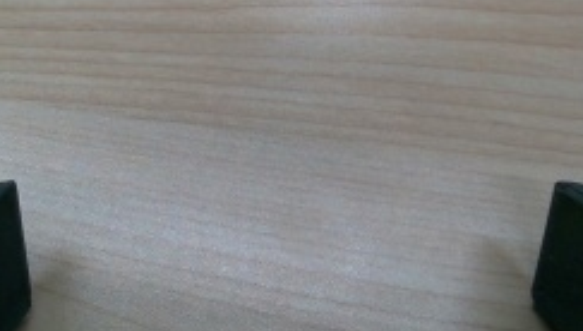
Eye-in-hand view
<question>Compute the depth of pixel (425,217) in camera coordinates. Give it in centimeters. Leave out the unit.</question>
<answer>13.5</answer>
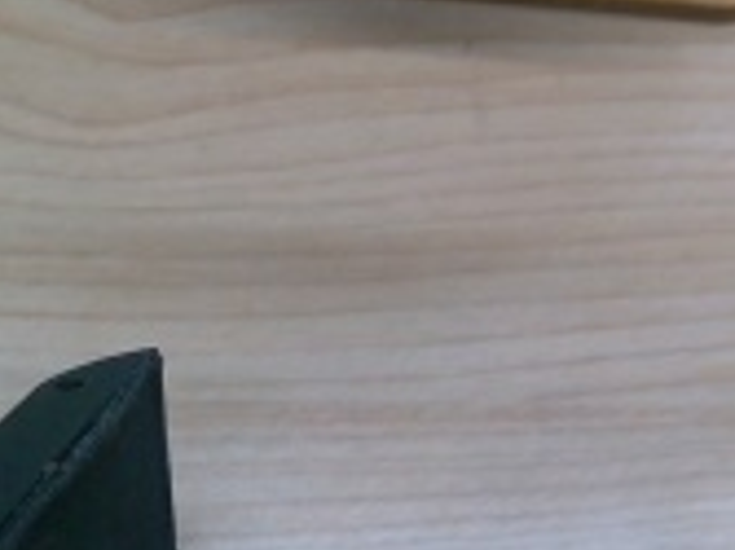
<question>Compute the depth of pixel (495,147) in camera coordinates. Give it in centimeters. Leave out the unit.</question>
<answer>16.0</answer>
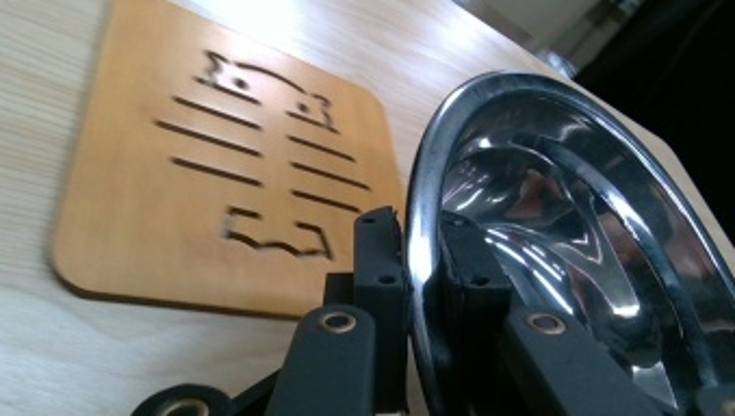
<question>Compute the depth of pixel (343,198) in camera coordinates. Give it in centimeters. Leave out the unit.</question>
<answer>21.2</answer>
